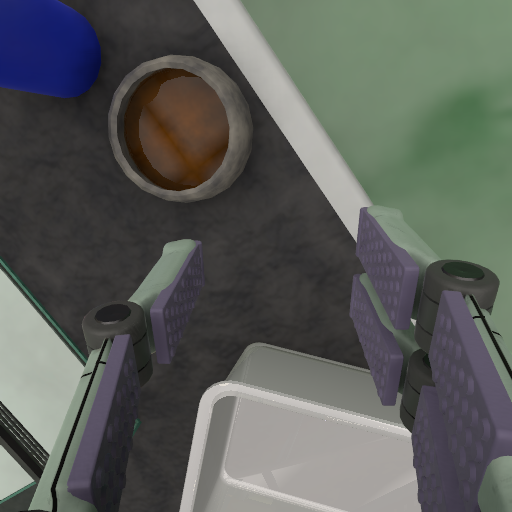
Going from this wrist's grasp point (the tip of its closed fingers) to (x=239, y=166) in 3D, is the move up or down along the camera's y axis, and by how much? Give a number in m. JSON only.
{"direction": "up", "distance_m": 0.096}

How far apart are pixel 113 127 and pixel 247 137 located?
125 millimetres

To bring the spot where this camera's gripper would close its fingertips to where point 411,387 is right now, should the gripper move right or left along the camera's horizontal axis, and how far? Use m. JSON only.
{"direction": "right", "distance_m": 0.032}

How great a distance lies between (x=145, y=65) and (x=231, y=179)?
0.409ft

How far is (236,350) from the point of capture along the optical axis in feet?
1.497

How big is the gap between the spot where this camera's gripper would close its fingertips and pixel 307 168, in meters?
0.278

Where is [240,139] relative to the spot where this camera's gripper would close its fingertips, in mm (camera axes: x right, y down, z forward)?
(-22, -116, 225)

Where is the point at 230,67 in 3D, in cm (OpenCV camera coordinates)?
(-2.4, -18.0, 37.0)

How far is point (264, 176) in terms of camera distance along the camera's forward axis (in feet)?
1.294

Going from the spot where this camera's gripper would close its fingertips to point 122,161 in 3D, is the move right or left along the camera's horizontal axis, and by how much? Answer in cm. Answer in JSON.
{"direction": "left", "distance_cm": 13.5}

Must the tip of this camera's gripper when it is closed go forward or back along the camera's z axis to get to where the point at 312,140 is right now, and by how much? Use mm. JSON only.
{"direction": "forward", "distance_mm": 249}

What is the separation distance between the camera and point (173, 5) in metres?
0.362

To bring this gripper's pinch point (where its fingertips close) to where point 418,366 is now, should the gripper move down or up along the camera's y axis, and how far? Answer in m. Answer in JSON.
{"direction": "down", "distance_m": 0.018}

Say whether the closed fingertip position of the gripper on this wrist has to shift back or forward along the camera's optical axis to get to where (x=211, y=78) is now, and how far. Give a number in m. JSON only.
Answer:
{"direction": "forward", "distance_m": 0.207}

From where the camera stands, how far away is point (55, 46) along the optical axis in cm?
31.7

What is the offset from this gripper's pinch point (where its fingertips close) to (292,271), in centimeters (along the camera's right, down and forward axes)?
(3.2, 0.7, 28.9)

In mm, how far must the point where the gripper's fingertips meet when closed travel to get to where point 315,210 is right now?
278

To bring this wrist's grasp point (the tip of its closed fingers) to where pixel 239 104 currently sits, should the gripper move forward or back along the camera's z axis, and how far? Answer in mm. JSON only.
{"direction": "forward", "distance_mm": 222}

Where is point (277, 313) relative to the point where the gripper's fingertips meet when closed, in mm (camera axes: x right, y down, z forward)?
(17, 55, 305)

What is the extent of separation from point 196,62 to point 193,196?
0.117 metres
